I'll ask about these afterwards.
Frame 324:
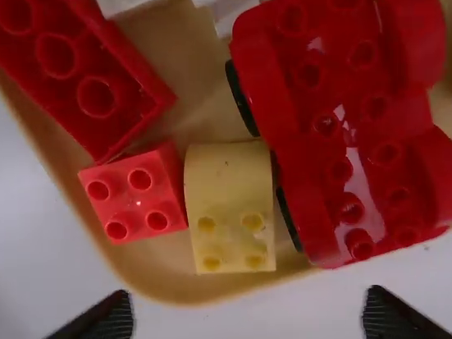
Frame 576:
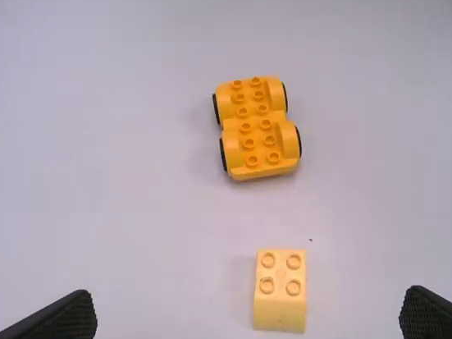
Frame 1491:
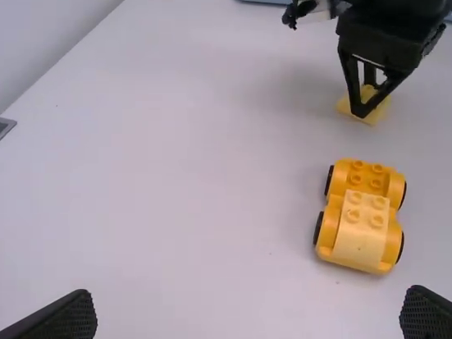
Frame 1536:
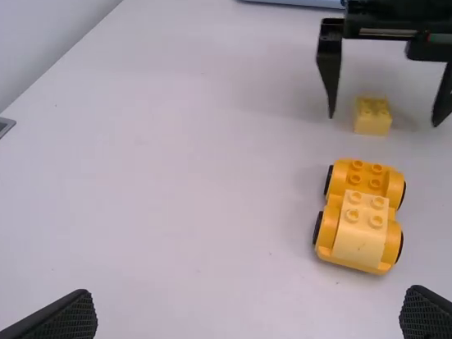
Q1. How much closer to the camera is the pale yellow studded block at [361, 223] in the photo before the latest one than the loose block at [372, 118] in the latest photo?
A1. 8.9 cm

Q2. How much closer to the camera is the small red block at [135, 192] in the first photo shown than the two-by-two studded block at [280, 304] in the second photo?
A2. 7.2 cm

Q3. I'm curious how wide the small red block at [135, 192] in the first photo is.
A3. 3.6 cm

